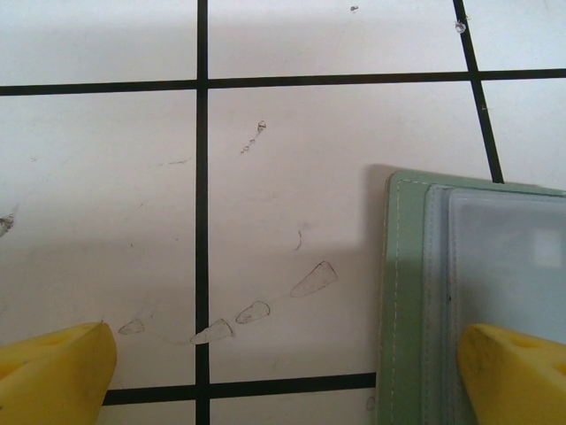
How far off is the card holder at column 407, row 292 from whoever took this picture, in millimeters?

Somewhere near 102 mm.

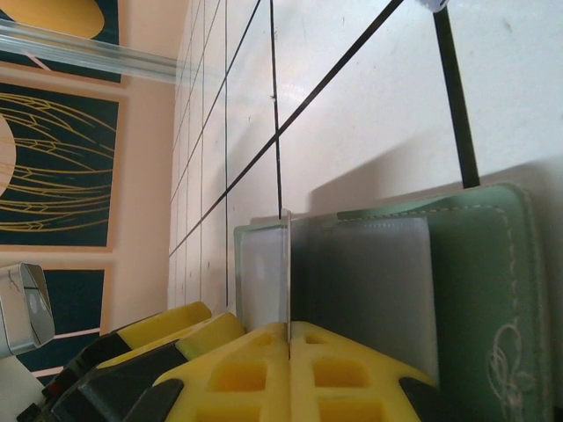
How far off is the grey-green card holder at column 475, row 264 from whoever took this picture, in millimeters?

Somewhere near 66 mm.

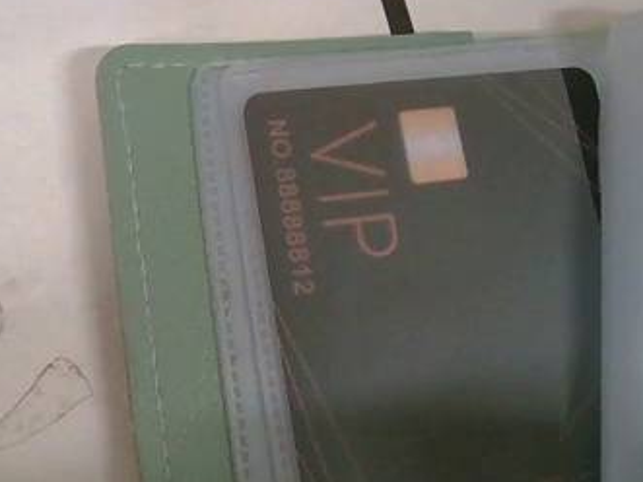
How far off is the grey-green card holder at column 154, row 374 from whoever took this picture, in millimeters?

Somewhere near 99 mm.

